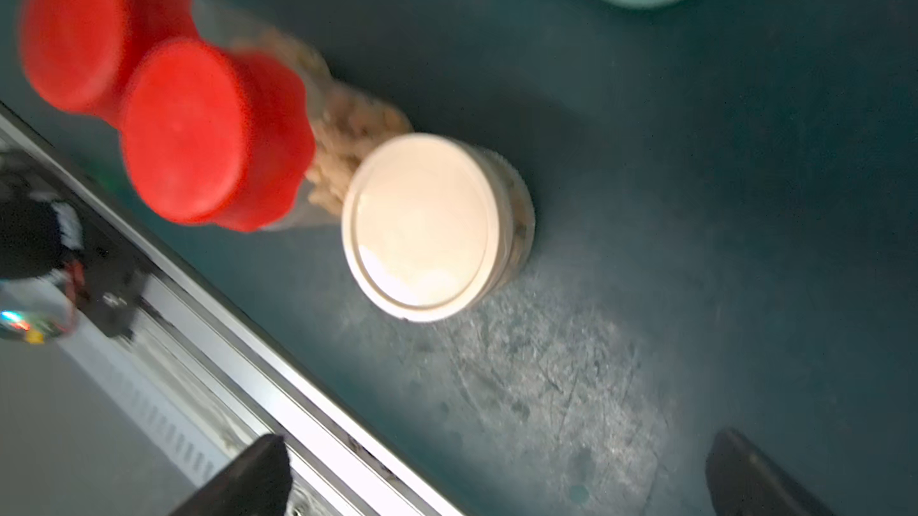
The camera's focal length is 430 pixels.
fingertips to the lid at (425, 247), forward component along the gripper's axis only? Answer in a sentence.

Looking down the gripper's axis, the fingertips are behind the lid at (425, 247) by 107 mm.

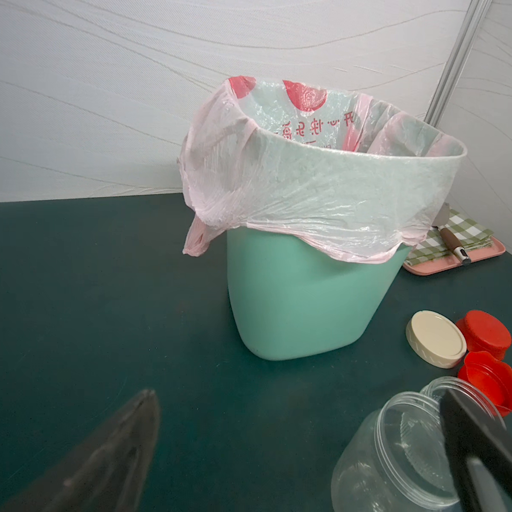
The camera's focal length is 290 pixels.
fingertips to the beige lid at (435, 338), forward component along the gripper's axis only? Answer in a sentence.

Looking down the gripper's axis, the fingertips are behind the beige lid at (435, 338) by 244 mm.

